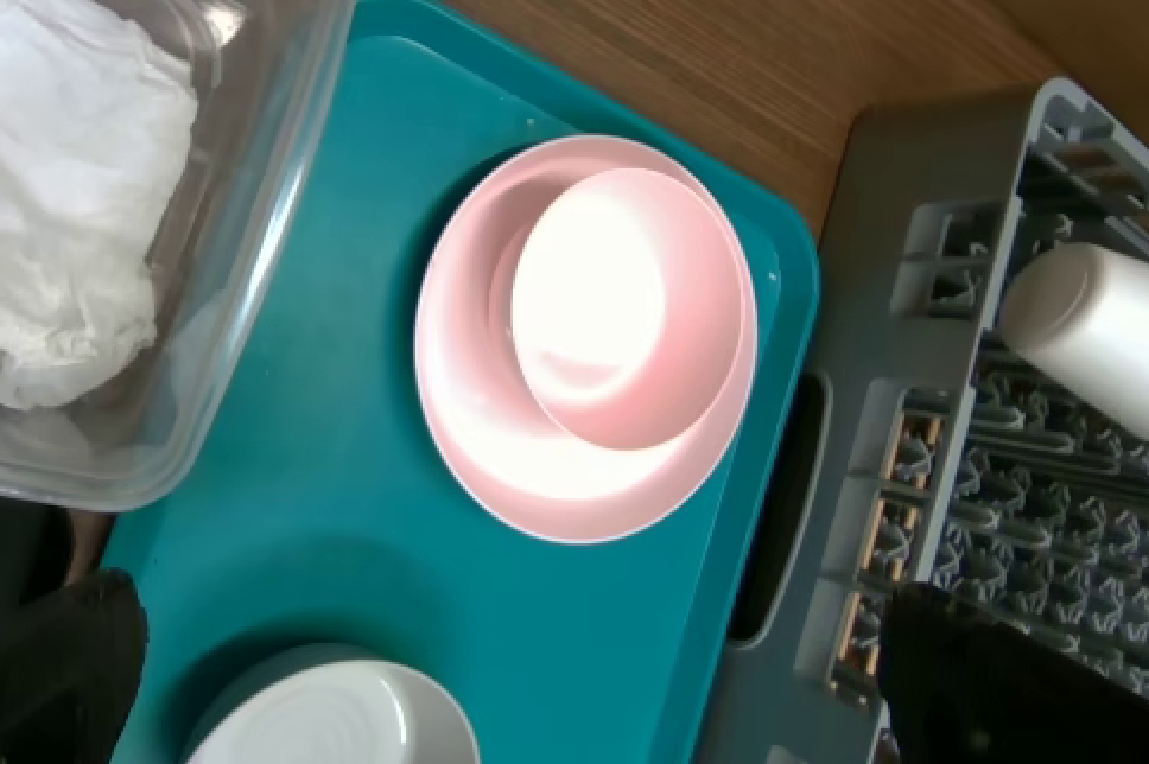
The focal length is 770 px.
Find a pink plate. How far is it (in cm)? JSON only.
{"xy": [573, 492], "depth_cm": 36.6}
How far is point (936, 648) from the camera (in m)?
0.08
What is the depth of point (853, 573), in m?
0.38
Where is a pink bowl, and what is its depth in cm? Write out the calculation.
Pixel: (632, 281)
Endpoints: (586, 440), (668, 175)
Size in the image = sqrt((668 - 586)**2 + (440 - 175)**2) = 277 px
Actual size ~ 13.0 cm
Depth = focal length * actual size / size in the image = 770 * 13.0 / 277 = 36.1 cm
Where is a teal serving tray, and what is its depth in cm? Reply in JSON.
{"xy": [319, 539], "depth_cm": 31.9}
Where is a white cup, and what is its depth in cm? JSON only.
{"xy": [1121, 326], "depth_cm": 33.0}
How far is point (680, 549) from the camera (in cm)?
40.9
